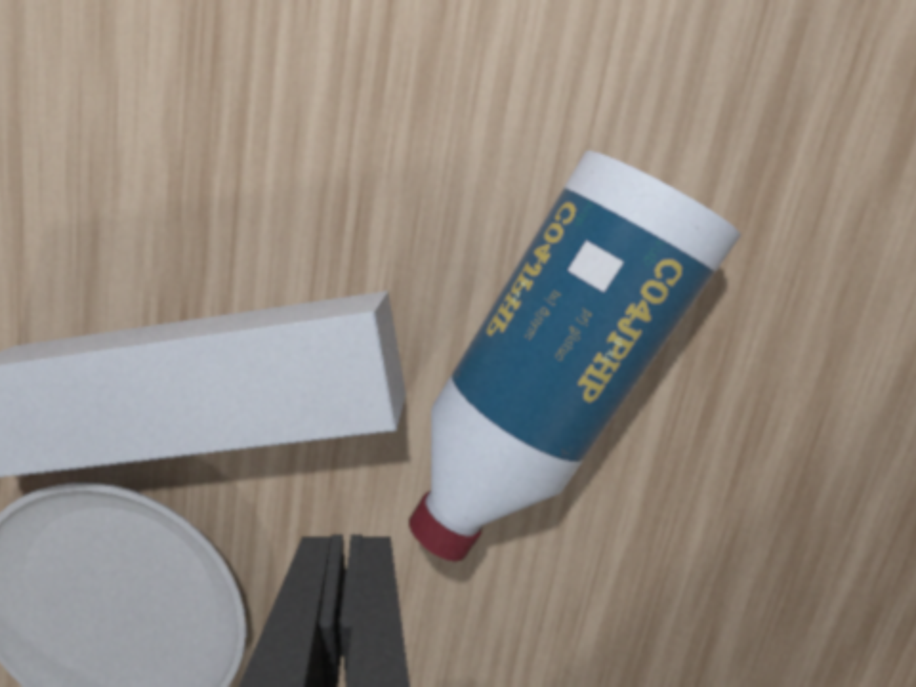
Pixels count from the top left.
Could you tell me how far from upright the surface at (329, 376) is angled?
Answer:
90 deg
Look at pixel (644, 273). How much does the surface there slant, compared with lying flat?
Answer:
3 deg
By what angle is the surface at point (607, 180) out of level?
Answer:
48 deg
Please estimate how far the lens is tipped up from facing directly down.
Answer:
15 deg
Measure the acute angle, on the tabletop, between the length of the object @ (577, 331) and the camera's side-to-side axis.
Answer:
60 deg
